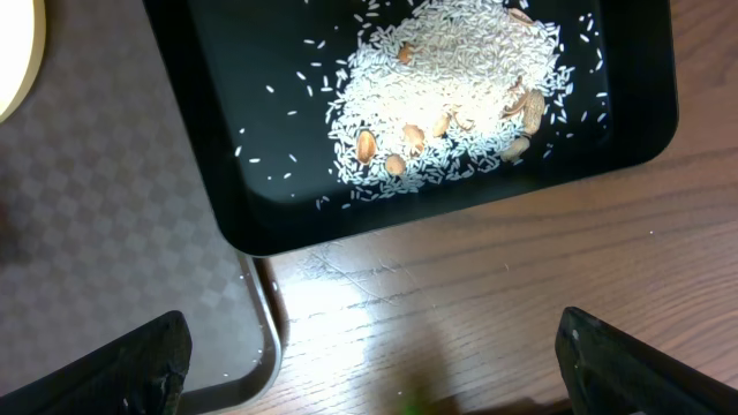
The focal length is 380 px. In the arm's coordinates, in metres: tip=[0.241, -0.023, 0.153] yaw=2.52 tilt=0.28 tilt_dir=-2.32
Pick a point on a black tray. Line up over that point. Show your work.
Black tray: at (234, 50)
Where the gripper would land: (358, 228)
Gap right in the image: about -0.078 m
Gap up in the image: about 0.109 m
Image right, in the arm's axes = (cos(yaw), sin(yaw)) = (cos(2.52), sin(2.52)) = (-0.813, 0.582)
Image up, in the arm's axes = (-sin(yaw), cos(yaw)) = (-0.582, -0.813)
Move = gap right * image right + gap up * image up = -0.078 * (-0.813, 0.582) + 0.109 * (-0.582, -0.813) = (0.000, -0.134) m
New position = tip + move = (0.241, -0.023) + (0.000, -0.134) = (0.241, -0.157) m
Distance to move = sqrt(0.000^2 + (-0.134)^2) = 0.134 m
Lined up before the move (within 0.02 m)? 0.134 >= 0.02, so no
